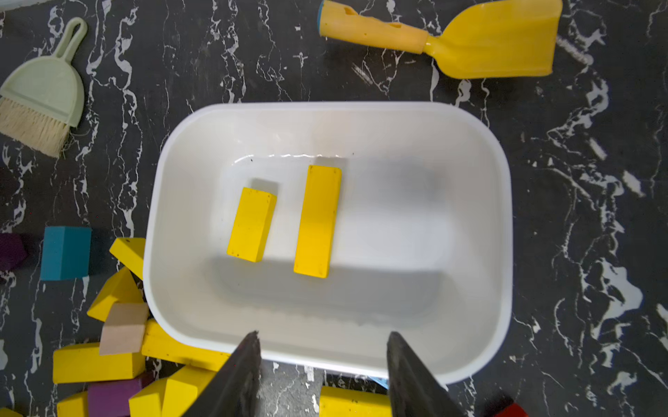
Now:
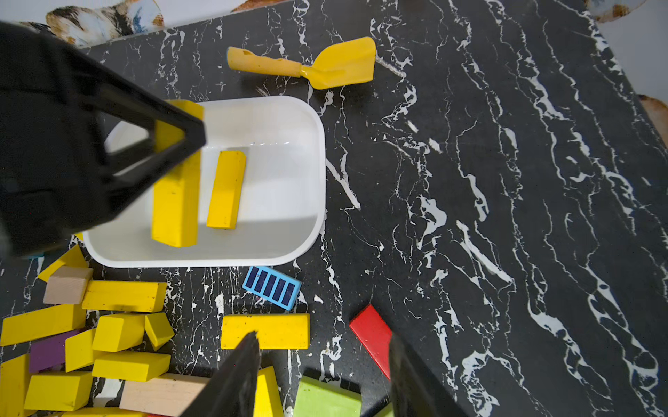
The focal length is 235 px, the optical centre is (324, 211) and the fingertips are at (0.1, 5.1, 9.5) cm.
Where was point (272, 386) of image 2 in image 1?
out of view
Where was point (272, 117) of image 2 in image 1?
[400, 129]
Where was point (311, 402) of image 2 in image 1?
out of view
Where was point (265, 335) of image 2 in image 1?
out of view
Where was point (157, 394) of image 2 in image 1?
out of view
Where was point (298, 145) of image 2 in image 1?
[425, 168]
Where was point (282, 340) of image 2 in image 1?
out of view
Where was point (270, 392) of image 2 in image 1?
out of view
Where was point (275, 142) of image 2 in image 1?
[385, 156]
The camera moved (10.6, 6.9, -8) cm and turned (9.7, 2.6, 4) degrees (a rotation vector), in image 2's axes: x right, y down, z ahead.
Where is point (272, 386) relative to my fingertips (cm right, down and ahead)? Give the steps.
Same point in image 1: out of view, so can't triangulate
Depth ≈ 22.7 cm
Right of the camera ≈ -4.9 cm
Down from the camera ≈ 15.9 cm
Offset = (right, down, depth) - fingertips = (-4.9, 15.9, 22.7) - (0.1, 5.1, 9.5) = (-5.0, 10.8, 13.2) cm
Between the fingers? no
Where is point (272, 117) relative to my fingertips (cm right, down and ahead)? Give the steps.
Same point in image 1: (400, 129)
Lens distortion: small
With the camera's turn undone = (400, 129) rotated by (-9.7, -2.6, -4) degrees = (381, 168)
Disparity in x = 381 - 272 = 109 px
Pixels from centre = 381 - 324 = 57 px
Depth = (focal length · move right - pixels from centre · move ahead) / disparity = (235 · 10.6 - 57 · (-8)) / 109 = (2491 - (-456)) / 109 = 2947 / 109 = 27.0 cm
Right of the camera ≈ -6.0 cm
Down from the camera ≈ -10.1 cm
Offset = (right, down, depth) - fingertips = (-6.0, -10.1, 27.0) - (0.1, 5.1, 9.5) = (-6.1, -15.2, 17.5) cm
Between the fingers? no
